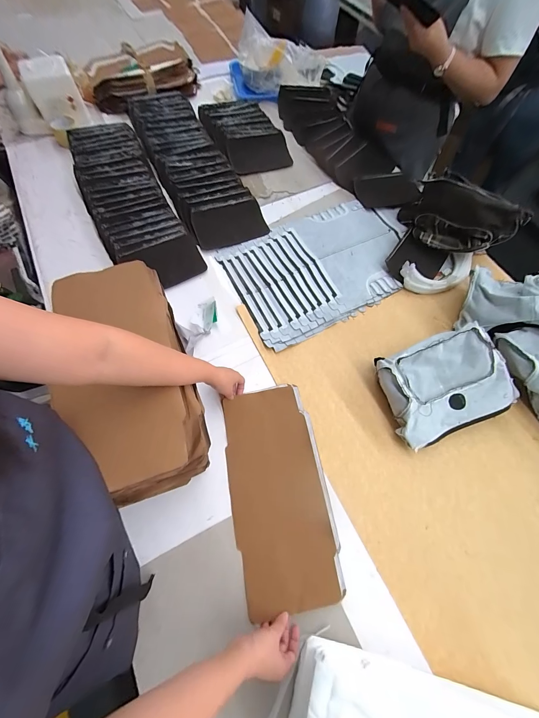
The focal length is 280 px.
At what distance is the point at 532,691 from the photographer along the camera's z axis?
0.469 m

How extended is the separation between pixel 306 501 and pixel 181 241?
75.7 cm

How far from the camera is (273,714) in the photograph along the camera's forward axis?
44.6 centimetres

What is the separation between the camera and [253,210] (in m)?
0.887

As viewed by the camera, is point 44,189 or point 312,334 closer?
point 312,334

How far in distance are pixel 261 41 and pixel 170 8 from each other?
2.054 ft

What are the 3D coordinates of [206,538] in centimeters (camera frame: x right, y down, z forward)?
(-12.6, 35.9, 56.4)

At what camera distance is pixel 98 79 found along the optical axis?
1.004 metres

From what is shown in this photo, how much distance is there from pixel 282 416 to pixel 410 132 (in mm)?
1003

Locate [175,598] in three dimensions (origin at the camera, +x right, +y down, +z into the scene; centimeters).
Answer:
(-17.1, 43.4, 51.1)

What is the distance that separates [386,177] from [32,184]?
3.847ft

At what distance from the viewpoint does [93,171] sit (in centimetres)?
87.9

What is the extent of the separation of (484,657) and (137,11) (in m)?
2.383

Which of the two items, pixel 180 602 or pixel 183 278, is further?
pixel 183 278

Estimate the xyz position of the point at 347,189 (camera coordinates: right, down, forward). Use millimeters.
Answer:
(270, -585, 970)

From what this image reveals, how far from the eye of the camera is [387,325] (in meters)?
0.778

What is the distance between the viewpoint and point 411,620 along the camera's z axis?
0.502 metres

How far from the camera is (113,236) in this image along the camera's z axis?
778 millimetres

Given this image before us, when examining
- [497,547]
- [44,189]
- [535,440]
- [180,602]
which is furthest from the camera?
[44,189]

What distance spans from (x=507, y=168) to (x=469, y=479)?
1528 millimetres

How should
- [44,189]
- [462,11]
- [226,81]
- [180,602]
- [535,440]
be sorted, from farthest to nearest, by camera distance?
[226,81]
[44,189]
[462,11]
[535,440]
[180,602]

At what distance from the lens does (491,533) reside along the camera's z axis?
573 millimetres

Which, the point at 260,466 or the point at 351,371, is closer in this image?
the point at 260,466
